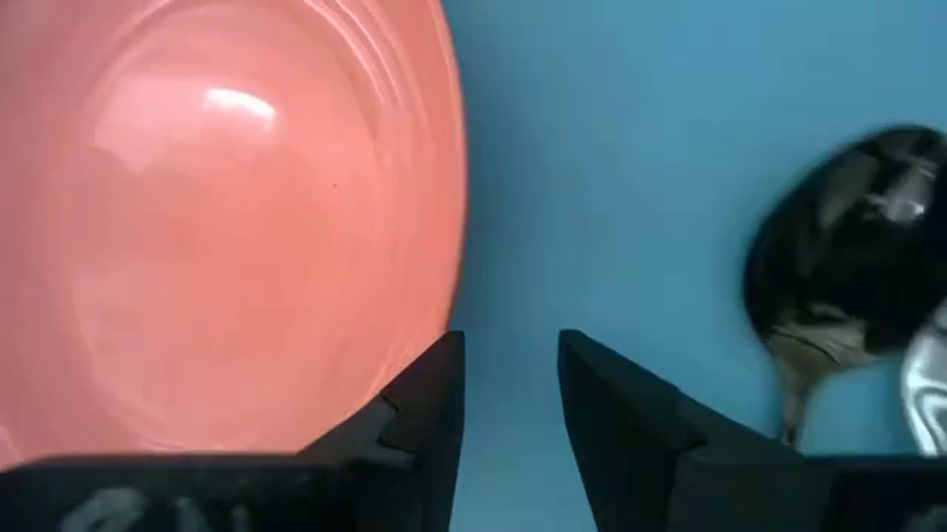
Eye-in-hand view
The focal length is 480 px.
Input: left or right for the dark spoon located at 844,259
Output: Right
